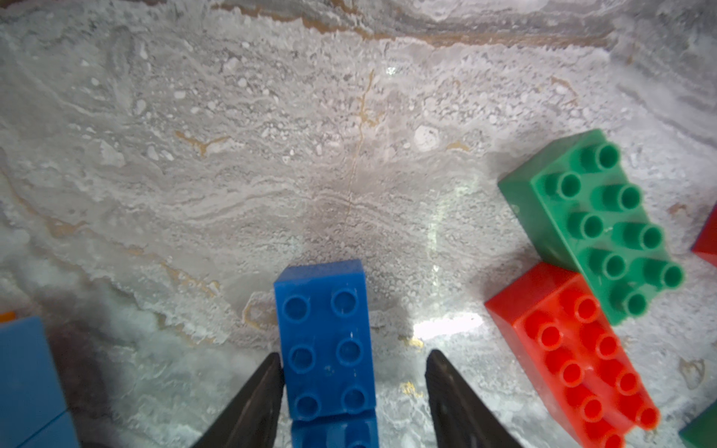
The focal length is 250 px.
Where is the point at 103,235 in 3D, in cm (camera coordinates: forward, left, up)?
(9.9, 10.0, -0.5)

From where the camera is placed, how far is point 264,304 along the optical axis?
0.346 feet

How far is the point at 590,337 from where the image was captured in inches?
3.64

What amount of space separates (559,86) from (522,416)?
13.9cm

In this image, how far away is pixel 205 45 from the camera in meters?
0.097

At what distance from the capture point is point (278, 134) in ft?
0.331

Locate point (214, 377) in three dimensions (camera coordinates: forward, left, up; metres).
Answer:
(0.106, 0.060, -0.062)

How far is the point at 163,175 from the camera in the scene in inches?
3.91

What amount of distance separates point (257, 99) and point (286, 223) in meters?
0.047

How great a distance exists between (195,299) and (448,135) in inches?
4.83

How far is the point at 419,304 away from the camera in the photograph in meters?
0.109

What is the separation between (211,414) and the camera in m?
0.107

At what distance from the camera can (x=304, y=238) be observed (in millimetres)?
104

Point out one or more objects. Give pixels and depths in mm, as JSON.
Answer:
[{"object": "dark blue brick", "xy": [325, 341], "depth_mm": 87}]

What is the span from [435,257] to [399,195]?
0.096 ft
